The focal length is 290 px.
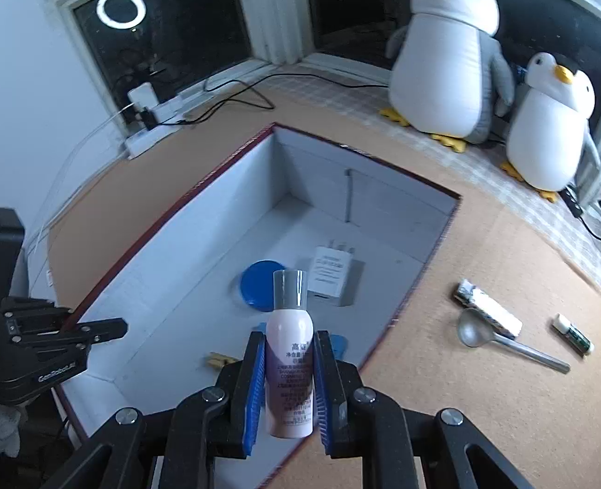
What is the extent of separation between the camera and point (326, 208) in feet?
1.05

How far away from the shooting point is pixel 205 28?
1.589 feet

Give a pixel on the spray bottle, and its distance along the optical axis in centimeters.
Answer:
(290, 353), 10.8 centimeters

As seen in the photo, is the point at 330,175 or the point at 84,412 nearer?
the point at 84,412

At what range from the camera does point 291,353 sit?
0.11 metres

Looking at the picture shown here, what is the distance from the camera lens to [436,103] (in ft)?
1.14

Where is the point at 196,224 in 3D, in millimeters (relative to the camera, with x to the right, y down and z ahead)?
(-95, -19, 251)

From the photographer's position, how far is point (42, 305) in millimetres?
168

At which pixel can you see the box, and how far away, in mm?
(204,241), 271 mm

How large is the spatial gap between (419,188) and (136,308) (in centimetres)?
26.8

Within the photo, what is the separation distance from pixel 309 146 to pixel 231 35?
52.9 cm

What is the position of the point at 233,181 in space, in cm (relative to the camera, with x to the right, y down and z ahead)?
(-6.2, -6.1, 26.3)

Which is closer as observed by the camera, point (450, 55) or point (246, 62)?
point (450, 55)

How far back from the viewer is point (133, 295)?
0.722 feet

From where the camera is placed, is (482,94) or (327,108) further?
(327,108)

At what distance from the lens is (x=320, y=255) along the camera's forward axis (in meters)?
0.27

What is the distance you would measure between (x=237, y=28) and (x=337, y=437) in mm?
769

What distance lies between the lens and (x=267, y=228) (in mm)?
322

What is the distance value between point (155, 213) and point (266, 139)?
203 millimetres
